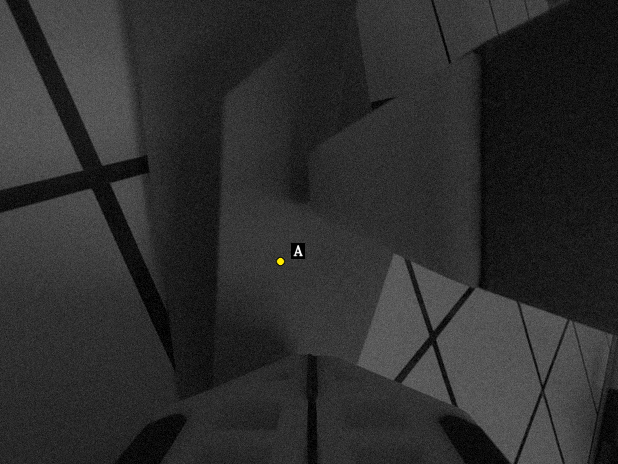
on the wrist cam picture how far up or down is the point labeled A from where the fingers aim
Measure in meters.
up 0.022
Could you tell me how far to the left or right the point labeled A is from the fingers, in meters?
left 0.008
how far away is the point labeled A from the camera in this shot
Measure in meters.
0.098
